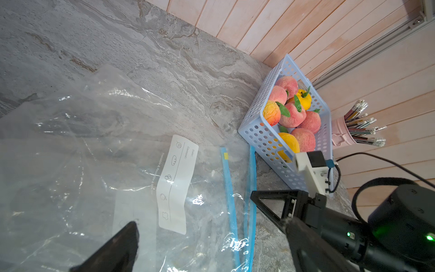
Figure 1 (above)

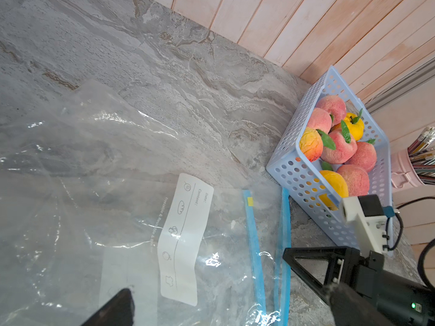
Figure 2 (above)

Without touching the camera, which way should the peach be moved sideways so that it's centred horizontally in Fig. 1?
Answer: Left
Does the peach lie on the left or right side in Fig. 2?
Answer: Right
